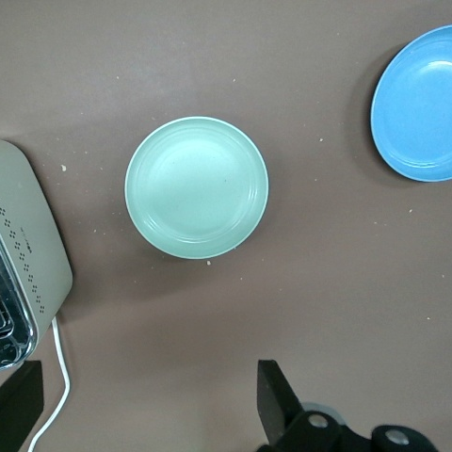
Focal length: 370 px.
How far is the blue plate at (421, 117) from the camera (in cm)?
48.0
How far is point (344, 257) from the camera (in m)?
0.564
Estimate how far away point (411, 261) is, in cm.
56.8
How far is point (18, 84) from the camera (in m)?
0.488
